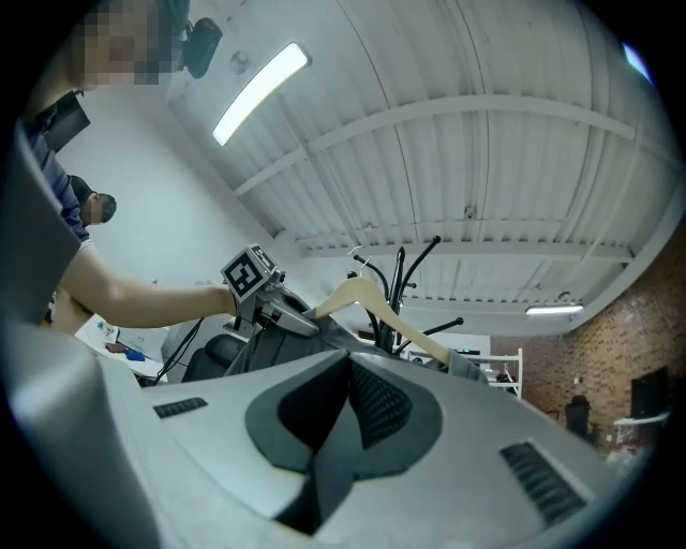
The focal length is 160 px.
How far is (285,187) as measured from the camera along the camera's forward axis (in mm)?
1794

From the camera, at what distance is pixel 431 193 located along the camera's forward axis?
1.345m

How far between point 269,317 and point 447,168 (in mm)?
1624

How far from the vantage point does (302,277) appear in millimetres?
2803

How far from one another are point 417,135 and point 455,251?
125.7 centimetres

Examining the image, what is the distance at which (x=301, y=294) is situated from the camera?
2.806m

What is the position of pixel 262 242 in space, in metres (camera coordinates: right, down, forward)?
(-1.284, -0.463, 2.287)

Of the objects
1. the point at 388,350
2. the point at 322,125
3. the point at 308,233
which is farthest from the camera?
the point at 308,233

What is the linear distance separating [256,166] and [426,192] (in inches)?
76.80

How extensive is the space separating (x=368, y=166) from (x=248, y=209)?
1777 mm

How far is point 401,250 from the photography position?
0.554 metres

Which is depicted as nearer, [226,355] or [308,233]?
[226,355]

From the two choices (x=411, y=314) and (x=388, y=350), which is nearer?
(x=388, y=350)

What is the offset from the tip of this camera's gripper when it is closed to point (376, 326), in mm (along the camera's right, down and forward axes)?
(82, 77, 273)

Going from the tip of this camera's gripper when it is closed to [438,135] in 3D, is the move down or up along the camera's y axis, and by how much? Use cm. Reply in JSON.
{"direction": "up", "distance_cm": 111.2}

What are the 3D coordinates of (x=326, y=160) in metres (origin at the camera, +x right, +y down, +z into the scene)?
(-0.193, -1.104, 1.387)

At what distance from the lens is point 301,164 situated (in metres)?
1.489

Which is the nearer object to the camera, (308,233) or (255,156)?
(255,156)

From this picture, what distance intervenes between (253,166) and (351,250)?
1.721 metres

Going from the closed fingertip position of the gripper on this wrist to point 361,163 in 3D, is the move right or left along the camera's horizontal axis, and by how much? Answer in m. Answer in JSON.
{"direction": "right", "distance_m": 0.152}

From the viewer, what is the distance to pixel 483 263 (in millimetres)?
1753

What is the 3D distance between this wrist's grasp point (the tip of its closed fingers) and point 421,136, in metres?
1.539

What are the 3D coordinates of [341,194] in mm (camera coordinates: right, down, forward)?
(-52, -865, 1675)

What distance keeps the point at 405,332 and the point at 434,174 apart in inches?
59.58

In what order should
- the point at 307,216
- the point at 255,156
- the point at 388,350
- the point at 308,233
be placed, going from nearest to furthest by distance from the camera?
the point at 388,350
the point at 255,156
the point at 307,216
the point at 308,233

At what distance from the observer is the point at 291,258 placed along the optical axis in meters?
2.563

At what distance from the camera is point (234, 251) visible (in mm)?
1914
